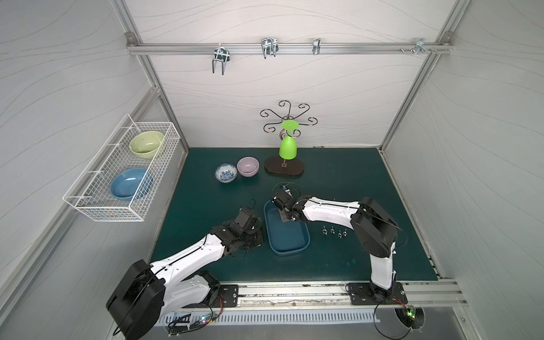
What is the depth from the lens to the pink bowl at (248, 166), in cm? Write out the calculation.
Physical size ~ 11.9 cm
Edge pixels: (237, 166), (260, 166)
Size in pixels = 260 - 237 = 23 px
Focal length ~ 210 px
Depth = focal length * physical size / size in pixels = 210 * 11.9 / 23 = 108.7 cm
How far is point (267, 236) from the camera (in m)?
0.83
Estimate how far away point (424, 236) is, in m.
0.95
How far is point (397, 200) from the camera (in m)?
1.02
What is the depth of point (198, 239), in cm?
56.2
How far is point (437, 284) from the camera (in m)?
0.79
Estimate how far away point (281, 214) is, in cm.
84.6
